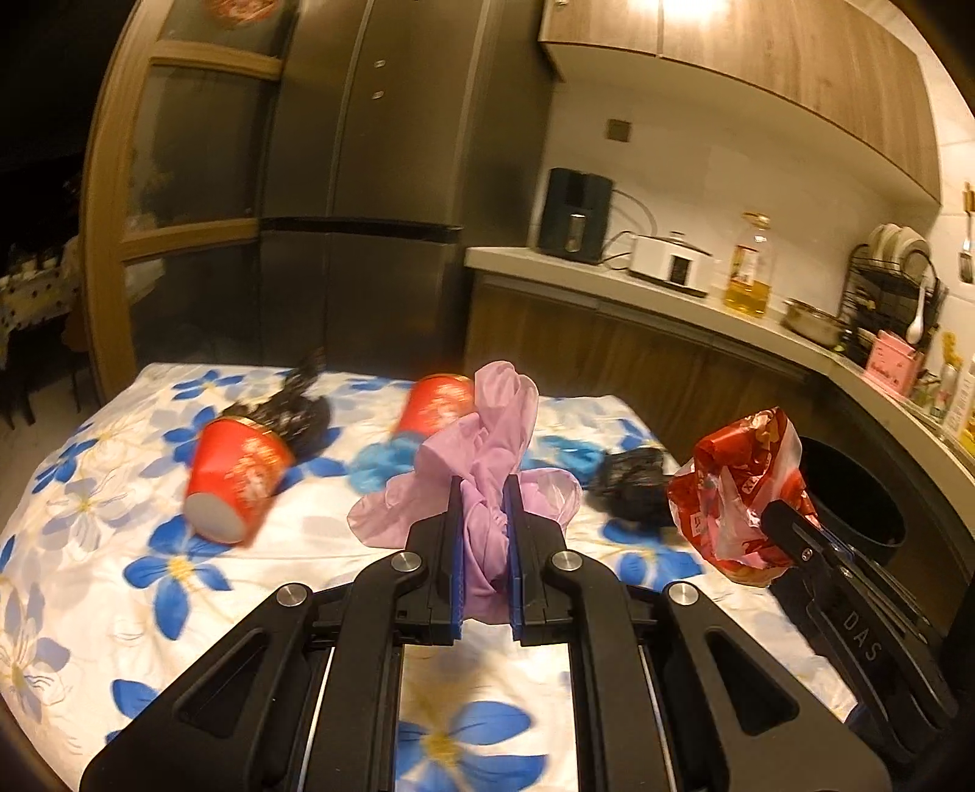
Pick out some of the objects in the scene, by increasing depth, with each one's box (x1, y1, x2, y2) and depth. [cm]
1. red paper cup: [183, 417, 294, 544], 22.2 cm
2. black plastic bag: [588, 447, 673, 528], 28.7 cm
3. black plastic bag: [222, 350, 331, 463], 30.7 cm
4. gray refrigerator: [260, 0, 554, 378], 71.5 cm
5. cooking oil bottle: [725, 212, 775, 317], 91.3 cm
6. white toaster: [629, 232, 713, 297], 93.5 cm
7. black air fryer: [537, 168, 614, 264], 102.6 cm

